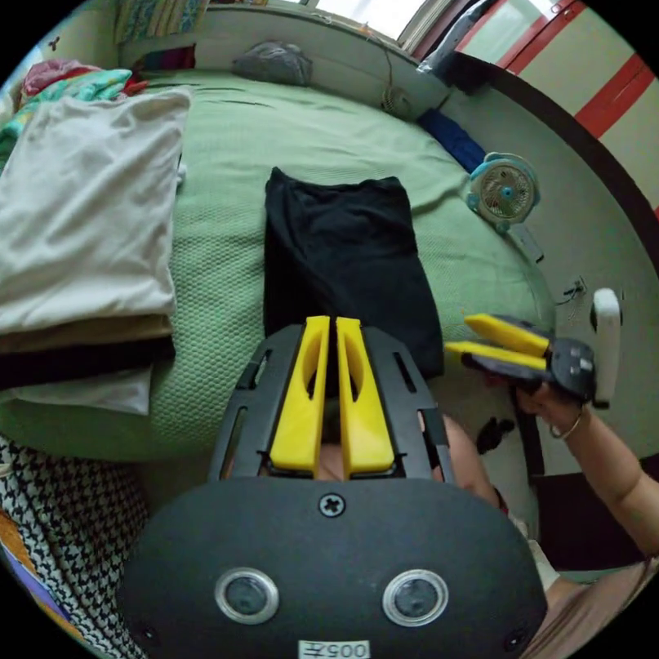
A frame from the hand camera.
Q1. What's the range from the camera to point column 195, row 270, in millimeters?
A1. That's 353 millimeters.

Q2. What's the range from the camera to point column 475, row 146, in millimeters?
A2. That's 1272 millimeters.

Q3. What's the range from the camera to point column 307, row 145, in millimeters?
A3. That's 617 millimeters.

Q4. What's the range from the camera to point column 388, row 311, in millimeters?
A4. That's 467 millimeters.

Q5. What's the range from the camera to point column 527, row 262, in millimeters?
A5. That's 1002 millimeters.

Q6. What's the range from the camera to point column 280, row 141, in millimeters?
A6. That's 579 millimeters.

